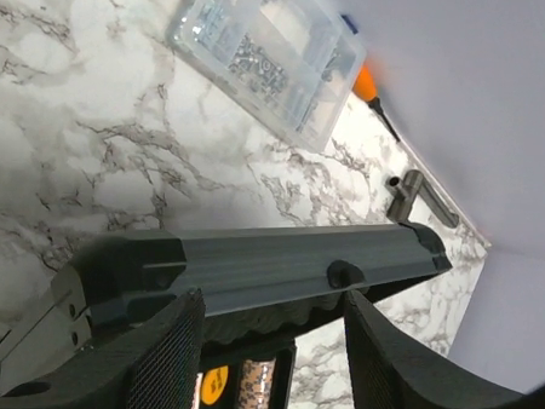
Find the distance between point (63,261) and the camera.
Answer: 39.9 cm
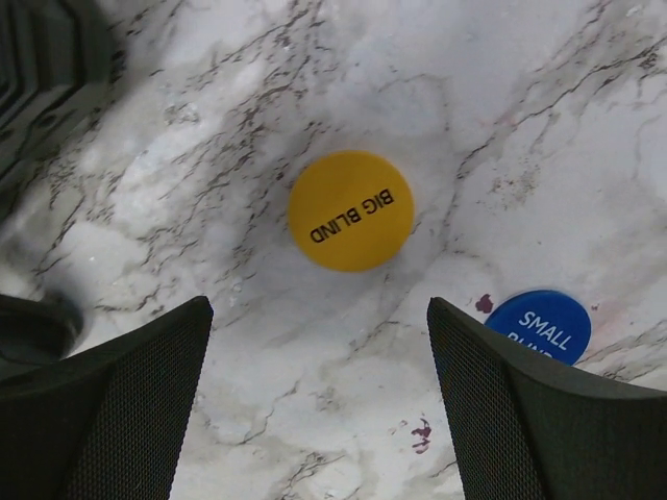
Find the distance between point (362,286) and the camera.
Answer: 17.3 cm
